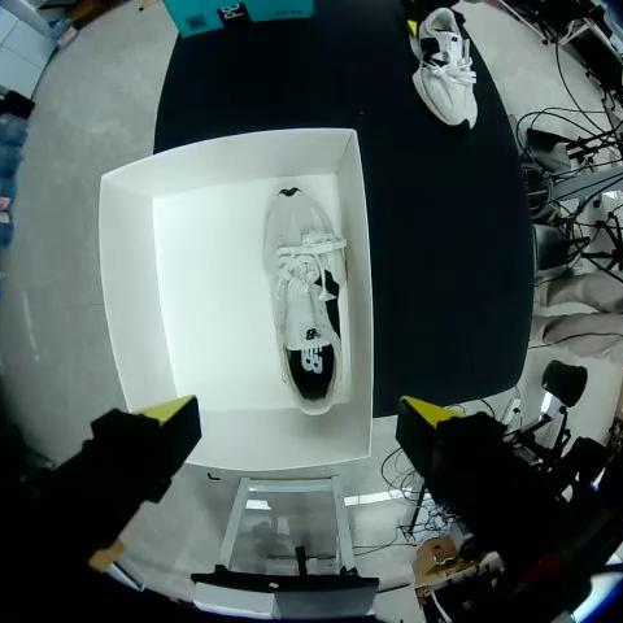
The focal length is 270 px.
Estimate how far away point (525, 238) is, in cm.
37.9
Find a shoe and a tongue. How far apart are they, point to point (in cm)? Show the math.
Shoe: pixel (305, 269), depth ≈ 32.3 cm
Tongue: pixel (303, 330), depth ≈ 31.2 cm
Gap across the image ≈ 7.1 cm
Depth gap = 32.3 - 31.2 = 1.1 cm
Distance = sqrt(gap across the image^2 + depth gap^2) = sqrt(7.1^2 + 1.1^2) = 7.2 cm
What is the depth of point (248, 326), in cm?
40.9
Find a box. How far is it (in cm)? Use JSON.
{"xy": [181, 210], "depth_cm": 38.6}
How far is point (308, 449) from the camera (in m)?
0.322
